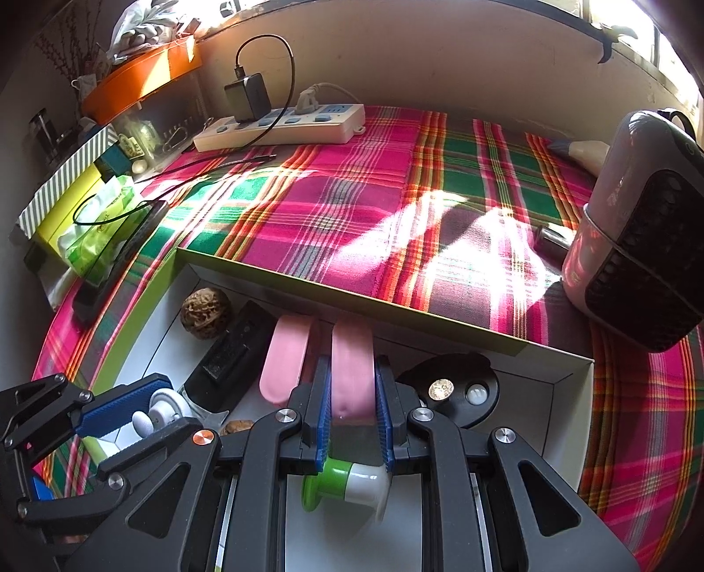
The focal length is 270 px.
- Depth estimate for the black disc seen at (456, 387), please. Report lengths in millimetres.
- Around 99 millimetres
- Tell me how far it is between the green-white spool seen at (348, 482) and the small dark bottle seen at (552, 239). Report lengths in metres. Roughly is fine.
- Around 0.20 metres
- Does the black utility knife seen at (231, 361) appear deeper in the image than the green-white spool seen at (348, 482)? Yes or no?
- Yes
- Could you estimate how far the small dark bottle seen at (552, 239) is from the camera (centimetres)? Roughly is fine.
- Around 15 centimetres
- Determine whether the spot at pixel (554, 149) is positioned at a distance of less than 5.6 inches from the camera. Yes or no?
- No
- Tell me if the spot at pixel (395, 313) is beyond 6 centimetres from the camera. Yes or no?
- Yes
